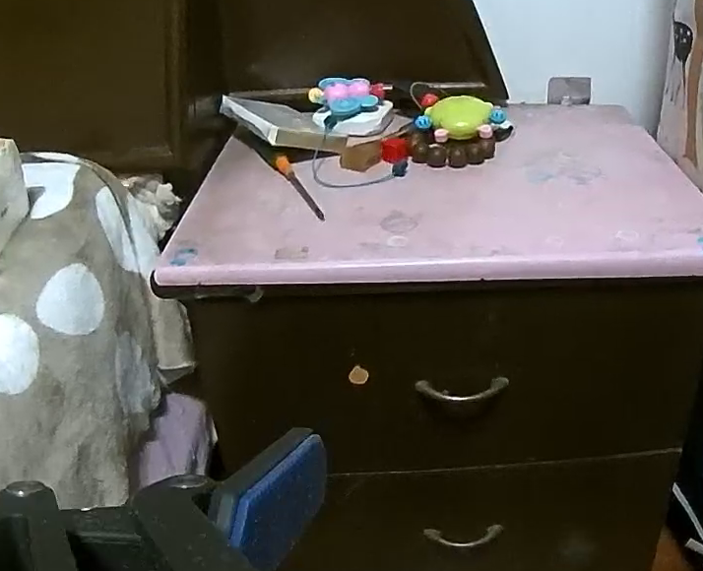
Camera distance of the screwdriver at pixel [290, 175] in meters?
0.691
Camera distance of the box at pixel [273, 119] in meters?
0.729
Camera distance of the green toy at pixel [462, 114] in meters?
0.724
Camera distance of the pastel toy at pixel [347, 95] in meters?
0.790
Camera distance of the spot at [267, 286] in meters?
0.559
